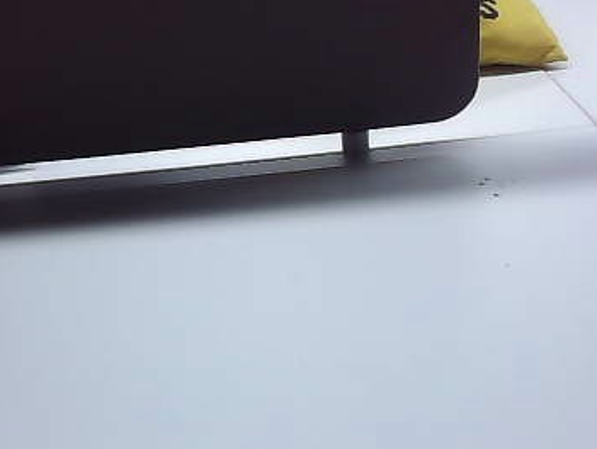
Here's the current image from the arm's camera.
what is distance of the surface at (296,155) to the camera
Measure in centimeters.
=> It's about 70 cm away.
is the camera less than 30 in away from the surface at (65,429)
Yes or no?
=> Yes
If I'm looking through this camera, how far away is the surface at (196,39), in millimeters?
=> Roughly 612 mm.
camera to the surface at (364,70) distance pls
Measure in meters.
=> 0.62 m, roughly.
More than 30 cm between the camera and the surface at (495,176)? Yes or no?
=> Yes
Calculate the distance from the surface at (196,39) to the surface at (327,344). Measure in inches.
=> My estimate is 12 in.
